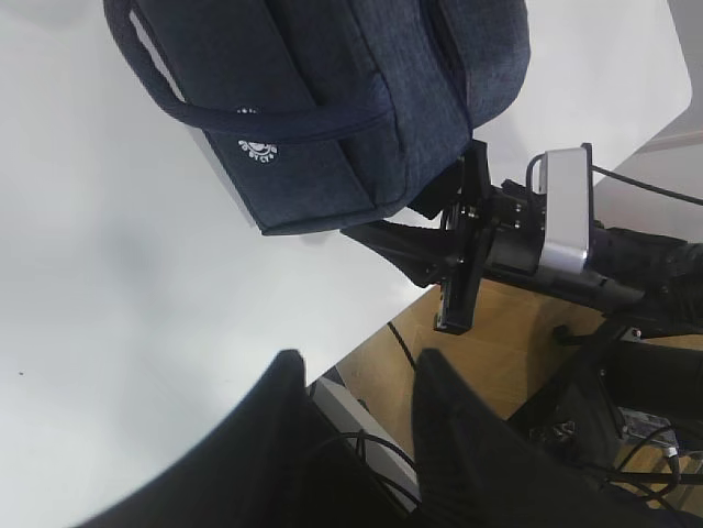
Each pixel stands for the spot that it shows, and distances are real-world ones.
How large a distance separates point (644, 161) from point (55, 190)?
0.968 meters

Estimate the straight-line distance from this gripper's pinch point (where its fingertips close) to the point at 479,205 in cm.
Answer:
19.9

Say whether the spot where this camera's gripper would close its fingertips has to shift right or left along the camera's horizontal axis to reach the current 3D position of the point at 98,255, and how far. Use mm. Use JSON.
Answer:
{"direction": "left", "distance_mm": 159}

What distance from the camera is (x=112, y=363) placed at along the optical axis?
34.3cm

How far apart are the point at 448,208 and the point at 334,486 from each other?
38.7cm

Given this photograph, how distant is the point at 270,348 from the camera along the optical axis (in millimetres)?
400

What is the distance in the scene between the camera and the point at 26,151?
318mm

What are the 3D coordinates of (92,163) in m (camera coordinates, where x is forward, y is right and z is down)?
(0.337, -0.160, -0.051)

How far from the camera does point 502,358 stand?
158.6 cm

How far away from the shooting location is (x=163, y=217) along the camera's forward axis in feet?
1.178

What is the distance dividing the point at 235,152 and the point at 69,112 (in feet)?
0.352

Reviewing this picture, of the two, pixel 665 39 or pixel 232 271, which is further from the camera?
pixel 665 39

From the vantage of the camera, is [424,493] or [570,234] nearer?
[424,493]

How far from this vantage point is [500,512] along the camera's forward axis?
0.063m

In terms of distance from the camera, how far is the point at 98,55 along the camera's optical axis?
1.110 feet

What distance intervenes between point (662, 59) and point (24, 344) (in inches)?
29.12

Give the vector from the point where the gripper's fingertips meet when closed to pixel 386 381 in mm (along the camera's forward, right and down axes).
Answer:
(1248, 86, 309)

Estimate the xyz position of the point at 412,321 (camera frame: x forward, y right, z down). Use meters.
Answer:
(1.397, 0.159, 0.195)

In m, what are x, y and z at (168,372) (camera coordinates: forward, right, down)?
(0.361, -0.121, 0.084)

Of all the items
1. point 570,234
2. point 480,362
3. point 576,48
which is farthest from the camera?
point 480,362

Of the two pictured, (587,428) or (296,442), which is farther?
(587,428)

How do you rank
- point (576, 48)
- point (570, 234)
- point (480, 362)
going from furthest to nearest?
point (480, 362)
point (576, 48)
point (570, 234)

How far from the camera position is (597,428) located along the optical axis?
1.908 feet

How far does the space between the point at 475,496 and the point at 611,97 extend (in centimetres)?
65.3

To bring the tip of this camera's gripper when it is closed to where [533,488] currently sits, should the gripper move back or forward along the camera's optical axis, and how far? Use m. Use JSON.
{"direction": "back", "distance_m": 0.052}

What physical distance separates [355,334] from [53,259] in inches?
8.80

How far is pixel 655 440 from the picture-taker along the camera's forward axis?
1.897ft
